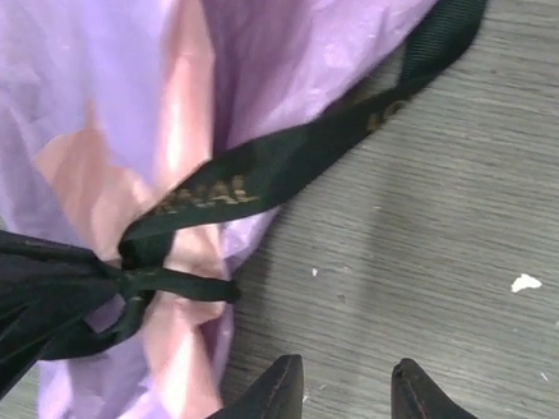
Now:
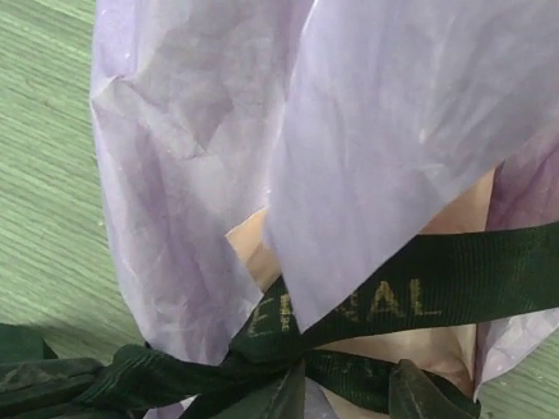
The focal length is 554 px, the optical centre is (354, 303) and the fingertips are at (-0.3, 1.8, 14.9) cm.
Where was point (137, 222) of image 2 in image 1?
[7, 165]
